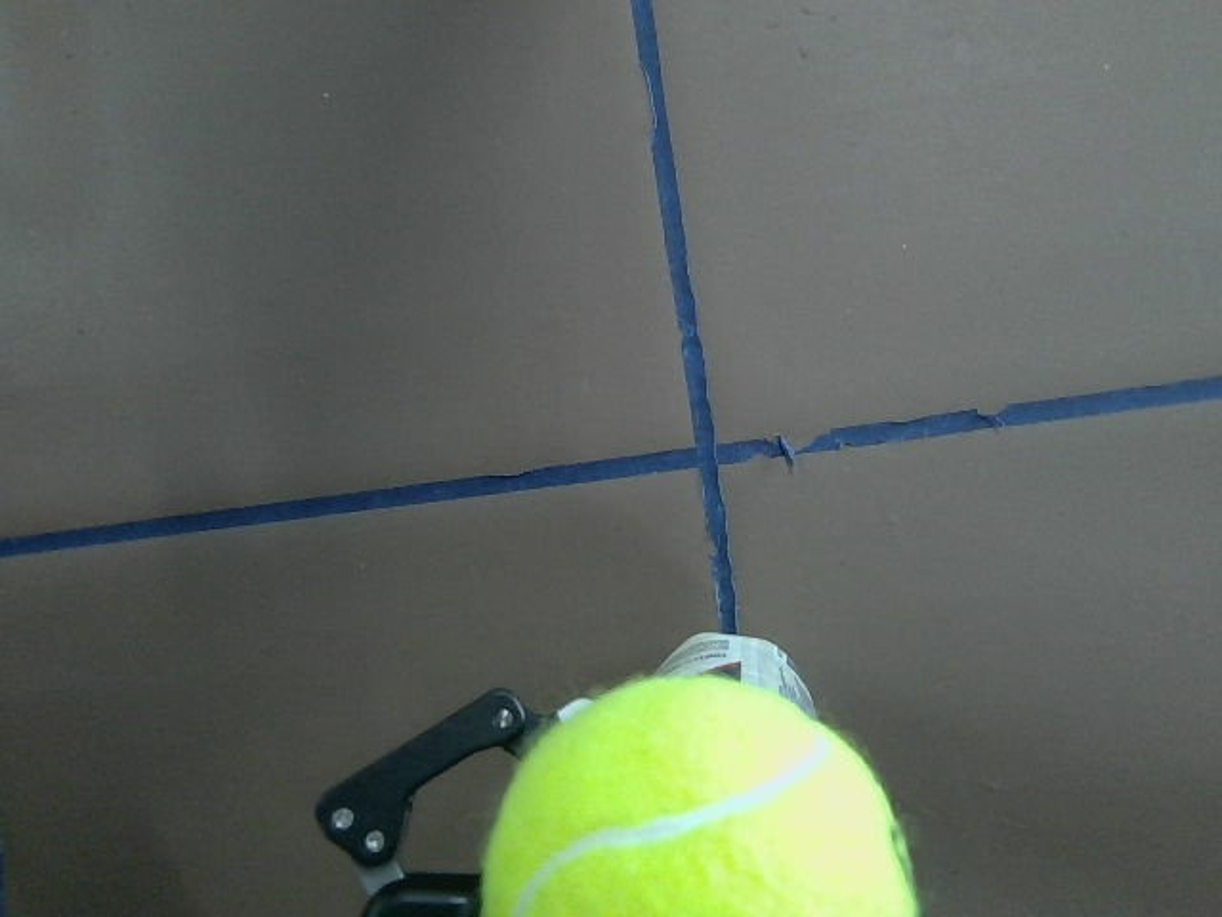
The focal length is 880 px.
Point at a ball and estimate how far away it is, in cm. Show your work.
Pixel: (690, 797)
Edge pixels: (506, 795), (884, 795)
Apparent size = 884 - 506 = 378 px
Physical size ≈ 6.7 cm
Depth = focal length · physical size / apparent size = 880 · 6.7 / 378 = 15.6 cm
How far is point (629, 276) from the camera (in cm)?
43.4
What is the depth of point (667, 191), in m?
0.433
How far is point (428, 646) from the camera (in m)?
0.440
